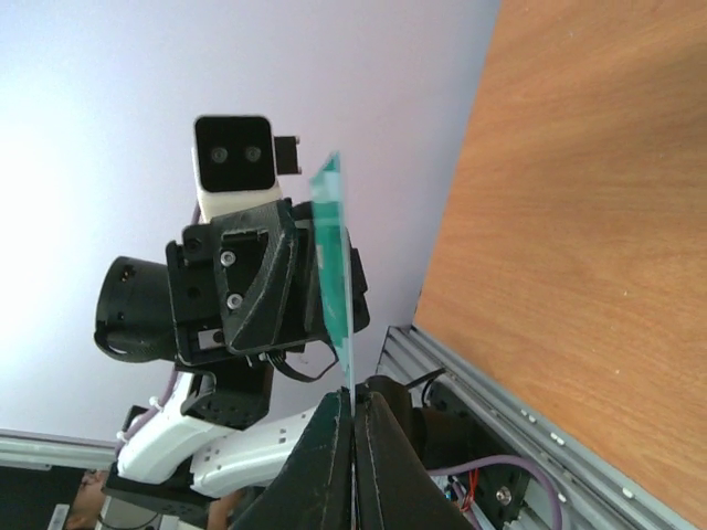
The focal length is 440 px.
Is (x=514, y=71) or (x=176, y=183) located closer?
(x=514, y=71)

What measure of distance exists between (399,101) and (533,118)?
27.5cm

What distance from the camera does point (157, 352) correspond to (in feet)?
0.937

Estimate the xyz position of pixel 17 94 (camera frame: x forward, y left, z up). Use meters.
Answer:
(0.589, 0.457, 0.230)

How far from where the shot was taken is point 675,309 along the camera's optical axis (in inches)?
11.65

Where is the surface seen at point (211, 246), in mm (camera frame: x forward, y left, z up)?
(210, 67, 7)

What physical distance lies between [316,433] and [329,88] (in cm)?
69.9

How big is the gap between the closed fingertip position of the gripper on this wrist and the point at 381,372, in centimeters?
69.8

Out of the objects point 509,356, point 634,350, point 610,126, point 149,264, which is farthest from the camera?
point 509,356

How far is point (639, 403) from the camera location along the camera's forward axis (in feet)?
1.004

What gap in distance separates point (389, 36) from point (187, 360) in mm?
665

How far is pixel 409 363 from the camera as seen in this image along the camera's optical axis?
2.214 ft

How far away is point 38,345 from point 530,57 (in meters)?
0.807

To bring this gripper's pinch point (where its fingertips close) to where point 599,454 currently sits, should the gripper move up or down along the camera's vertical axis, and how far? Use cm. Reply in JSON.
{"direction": "down", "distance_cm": 11.3}

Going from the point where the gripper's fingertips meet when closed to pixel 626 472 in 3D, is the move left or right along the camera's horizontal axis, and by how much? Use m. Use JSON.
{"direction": "right", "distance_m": 0.194}

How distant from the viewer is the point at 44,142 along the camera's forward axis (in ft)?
1.992

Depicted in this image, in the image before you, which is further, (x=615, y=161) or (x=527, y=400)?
(x=527, y=400)

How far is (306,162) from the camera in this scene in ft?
2.331

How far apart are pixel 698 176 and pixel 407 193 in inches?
18.88

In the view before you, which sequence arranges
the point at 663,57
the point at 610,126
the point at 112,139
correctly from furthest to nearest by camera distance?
the point at 112,139 → the point at 610,126 → the point at 663,57

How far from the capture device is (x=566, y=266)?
0.404 m

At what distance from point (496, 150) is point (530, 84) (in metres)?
0.088

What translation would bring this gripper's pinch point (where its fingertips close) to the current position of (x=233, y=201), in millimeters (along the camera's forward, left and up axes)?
(139, 64, 66)

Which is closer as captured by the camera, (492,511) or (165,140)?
(492,511)

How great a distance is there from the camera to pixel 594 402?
341mm

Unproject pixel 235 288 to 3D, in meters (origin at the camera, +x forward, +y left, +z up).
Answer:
(0.199, 0.052, -0.012)

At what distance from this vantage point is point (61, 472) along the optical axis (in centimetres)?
69.2
